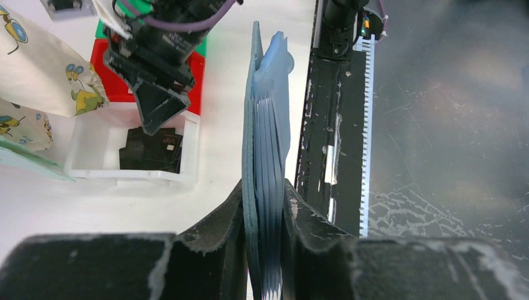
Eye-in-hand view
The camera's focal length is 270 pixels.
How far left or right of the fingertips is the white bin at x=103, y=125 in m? Left by 0.286 meters
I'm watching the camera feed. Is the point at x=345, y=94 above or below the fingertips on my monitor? Above
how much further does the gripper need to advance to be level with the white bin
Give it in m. 0.256 meters
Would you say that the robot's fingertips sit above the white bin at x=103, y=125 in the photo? No
